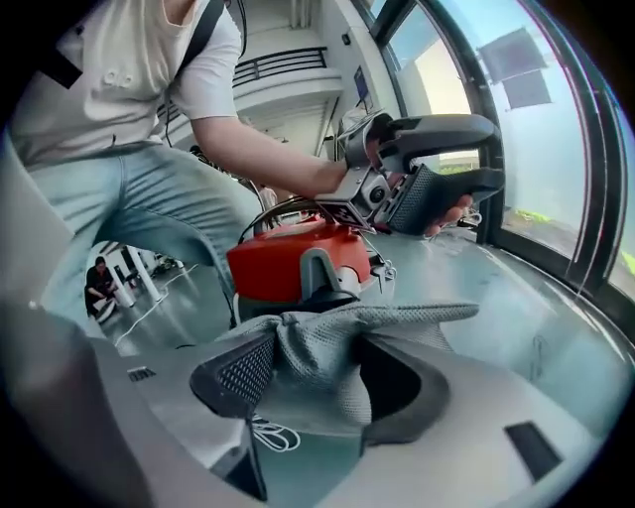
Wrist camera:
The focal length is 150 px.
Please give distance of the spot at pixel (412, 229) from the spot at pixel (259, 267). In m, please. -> 0.152 metres.
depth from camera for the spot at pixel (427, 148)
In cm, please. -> 9.7 centimetres.
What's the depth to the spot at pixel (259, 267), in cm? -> 13.9 centimetres.
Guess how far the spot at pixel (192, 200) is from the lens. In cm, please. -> 21.4 centimetres.
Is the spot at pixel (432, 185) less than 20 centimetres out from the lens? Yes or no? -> Yes.
